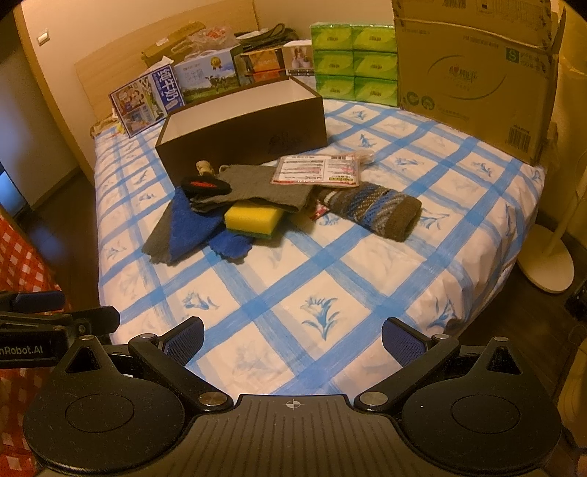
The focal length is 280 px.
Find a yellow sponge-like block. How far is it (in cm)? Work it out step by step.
Pixel: (247, 217)
Edge pixels: (225, 214), (277, 223)
Size in the image = sqrt((277 - 225)^2 + (223 - 214)^2) = 53 px
True size ≈ 7.7 cm
Depth = focal length * true size / size in the image = 280 * 7.7 / 53 = 40.7 cm
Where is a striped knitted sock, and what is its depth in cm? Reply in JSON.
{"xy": [388, 212], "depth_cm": 36.6}
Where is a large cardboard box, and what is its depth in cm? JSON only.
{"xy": [259, 123], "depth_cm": 47.8}
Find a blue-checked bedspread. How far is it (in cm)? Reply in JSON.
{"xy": [292, 318], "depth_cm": 31.6}
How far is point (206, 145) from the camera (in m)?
0.481
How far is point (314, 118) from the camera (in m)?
0.498
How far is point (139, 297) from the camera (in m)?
0.373
